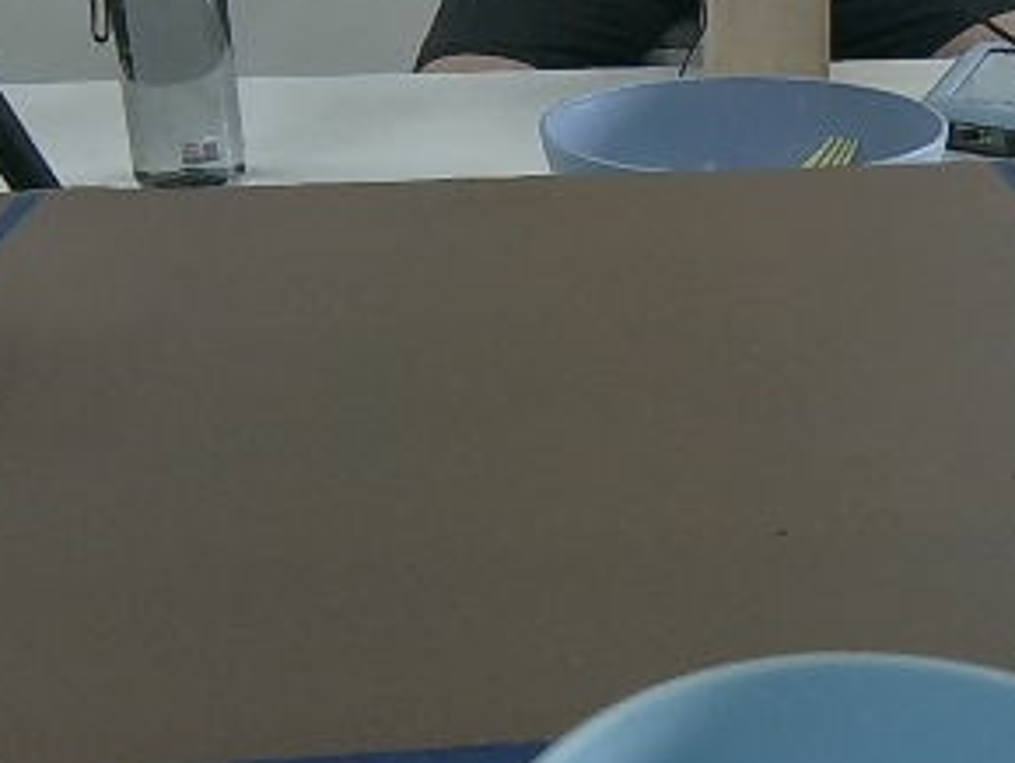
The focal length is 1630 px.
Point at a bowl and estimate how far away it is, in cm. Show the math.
Pixel: (666, 120)
Endpoints: (540, 128), (939, 118)
Span in pixels = sqrt((939 - 540)^2 + (128 - 118)^2) = 399 px
Real span ≈ 19.8 cm
Distance from the camera = focal length * real span / span in pixels = 1630 * 19.8 / 399 = 80.9 cm
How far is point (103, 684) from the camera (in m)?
0.334
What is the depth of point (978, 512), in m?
0.403
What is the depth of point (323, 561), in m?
0.380
